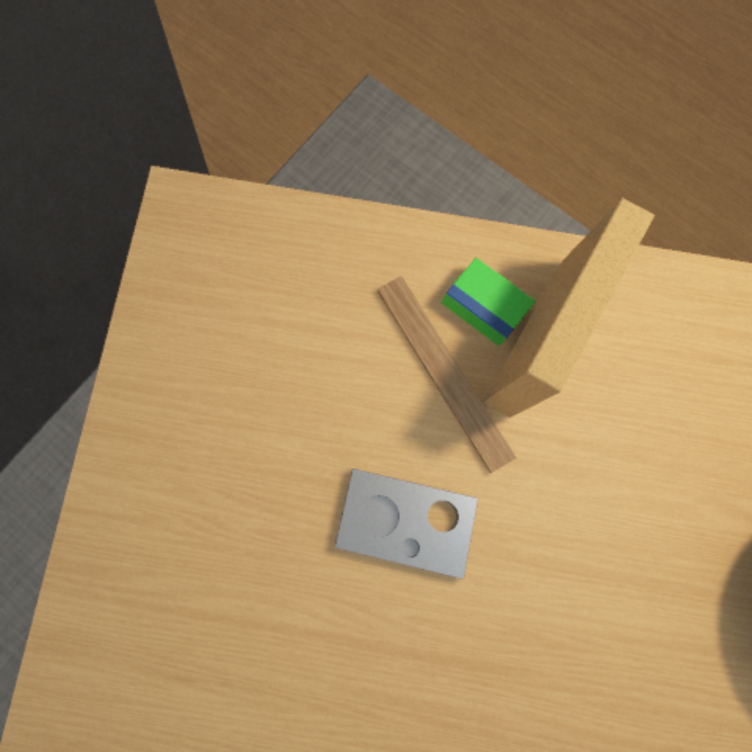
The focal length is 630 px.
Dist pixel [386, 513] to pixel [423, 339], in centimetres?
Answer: 12.2
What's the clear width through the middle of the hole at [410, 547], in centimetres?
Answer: 1.2
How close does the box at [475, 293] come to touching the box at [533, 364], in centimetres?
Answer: 0.5
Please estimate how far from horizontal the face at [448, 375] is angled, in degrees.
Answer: 0
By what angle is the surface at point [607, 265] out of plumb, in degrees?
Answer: 90
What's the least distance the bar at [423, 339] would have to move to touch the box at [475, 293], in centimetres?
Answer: 1.5
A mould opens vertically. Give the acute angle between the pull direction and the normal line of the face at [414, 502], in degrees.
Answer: 0
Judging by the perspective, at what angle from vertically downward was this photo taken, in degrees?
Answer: 14
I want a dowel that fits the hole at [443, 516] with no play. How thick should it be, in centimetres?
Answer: 2.0
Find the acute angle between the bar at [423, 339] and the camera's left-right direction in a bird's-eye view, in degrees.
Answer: 59
